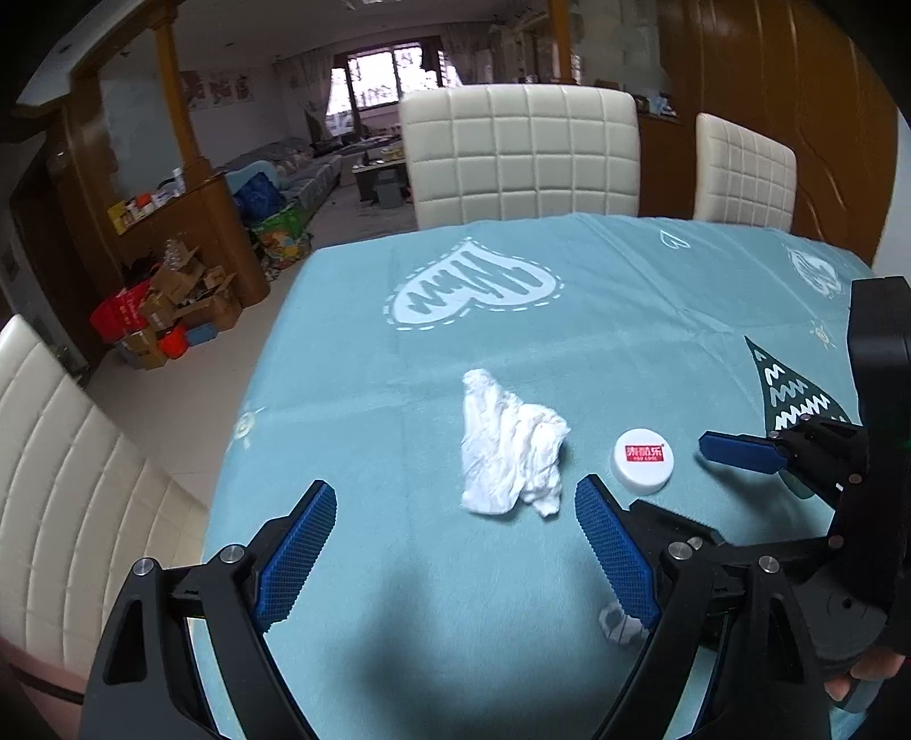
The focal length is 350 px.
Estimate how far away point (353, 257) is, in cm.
40.2
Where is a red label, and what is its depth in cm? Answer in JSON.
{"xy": [637, 453], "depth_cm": 17.7}
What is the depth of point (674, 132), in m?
1.285
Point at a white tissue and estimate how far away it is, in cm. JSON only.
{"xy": [511, 443], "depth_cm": 17.4}
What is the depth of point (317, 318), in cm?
31.9
